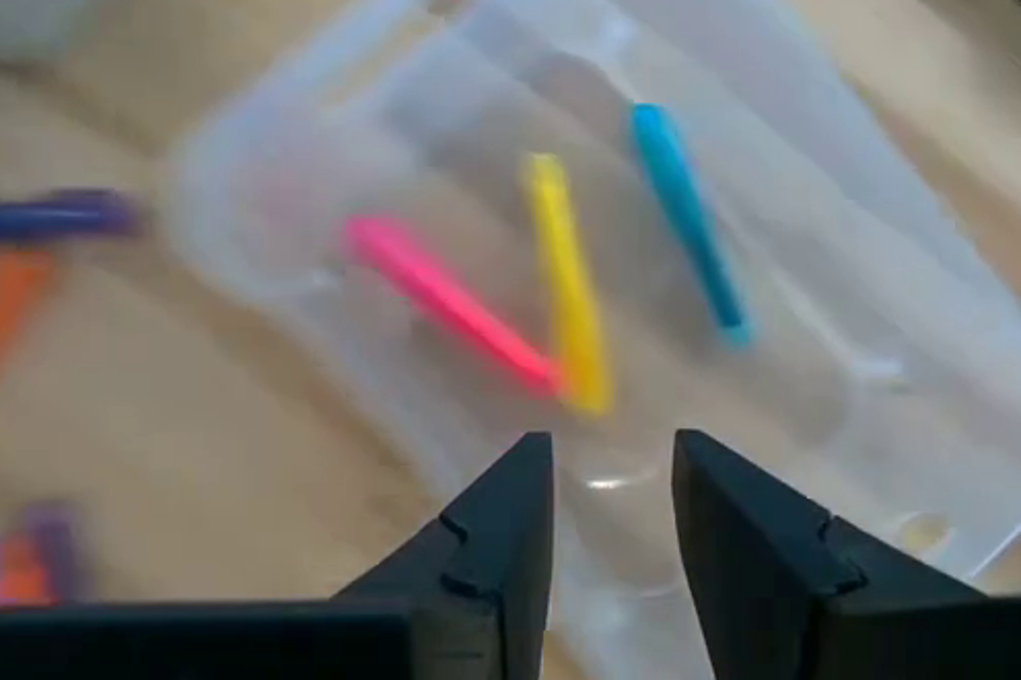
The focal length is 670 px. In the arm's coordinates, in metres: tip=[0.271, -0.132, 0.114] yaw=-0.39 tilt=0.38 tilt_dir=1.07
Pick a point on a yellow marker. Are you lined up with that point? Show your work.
Yellow marker: pixel (577, 324)
Where the gripper would land: (573, 403)
Gap right in the picture ≈ 0.001 m
Gap up in the picture ≈ 0.026 m
Picture right, in the arm's axes = (cos(yaw), sin(yaw)) = (cos(-0.39), sin(-0.39)) = (0.925, -0.380)
Picture up, in the arm's axes = (-sin(yaw), cos(yaw)) = (0.380, 0.925)
Move = gap right · picture right + gap up · picture up = 0.001 · (0.925, -0.380) + 0.026 · (0.380, 0.925) = (0.011, 0.024) m
New position = tip + move = (0.271, -0.132) + (0.011, 0.024) = (0.282, -0.108) m
Length of the move = √(0.011² + 0.024²) = 0.026 m
Lined up (within 0.02 m)? 0.026 ≥ 0.02, so no
